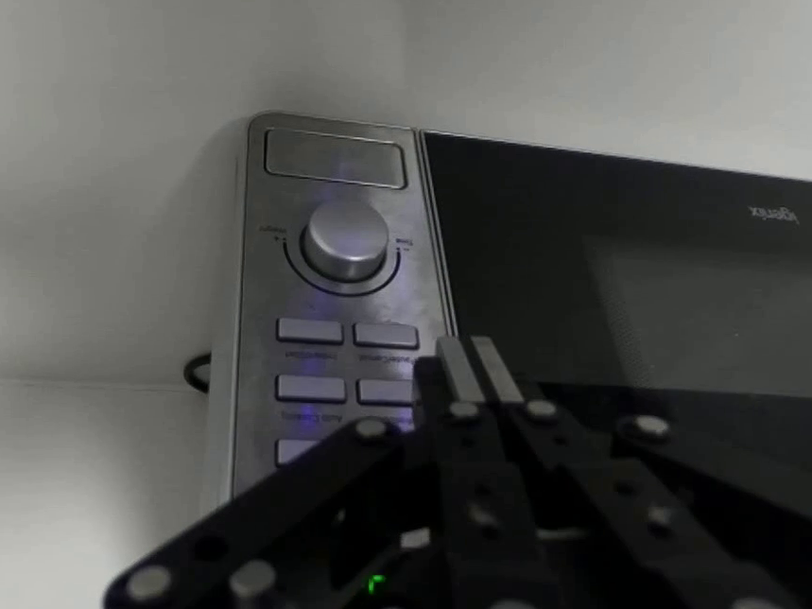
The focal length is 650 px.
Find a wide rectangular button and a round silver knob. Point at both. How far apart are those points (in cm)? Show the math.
Wide rectangular button: at (297, 389), depth ≈ 20.9 cm
Round silver knob: at (343, 239), depth ≈ 23.3 cm
Gap across the image ≈ 5.3 cm
Depth gap = 23.3 − 20.9 = 2.4 cm
Total distance = √(gap across the image² + depth gap²) = √(5.3² + 2.4²) = 5.8 cm
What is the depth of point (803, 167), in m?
0.34
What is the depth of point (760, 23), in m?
0.27
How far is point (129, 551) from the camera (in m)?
0.45
